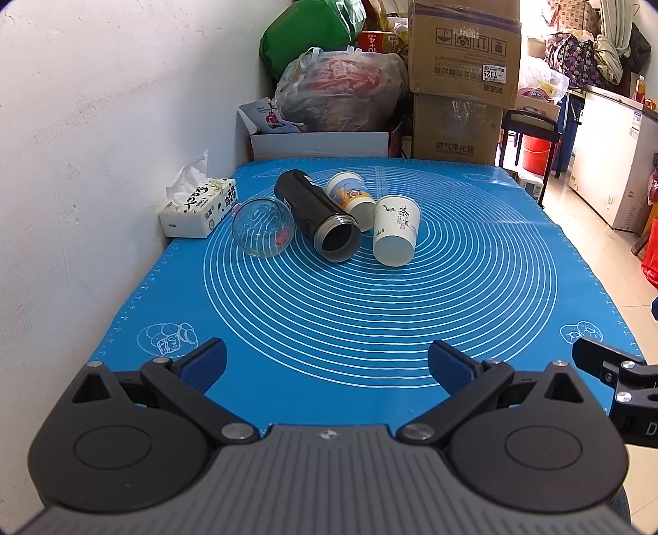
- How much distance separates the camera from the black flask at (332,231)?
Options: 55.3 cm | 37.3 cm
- 37.3 cm
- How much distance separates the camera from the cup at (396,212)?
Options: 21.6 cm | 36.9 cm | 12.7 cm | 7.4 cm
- 36.9 cm
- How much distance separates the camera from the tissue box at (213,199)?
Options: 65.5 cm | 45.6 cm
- 45.6 cm
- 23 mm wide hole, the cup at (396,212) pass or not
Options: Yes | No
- No
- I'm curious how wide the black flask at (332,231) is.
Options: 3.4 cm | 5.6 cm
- 5.6 cm
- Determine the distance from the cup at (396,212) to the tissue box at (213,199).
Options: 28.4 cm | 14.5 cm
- 28.4 cm
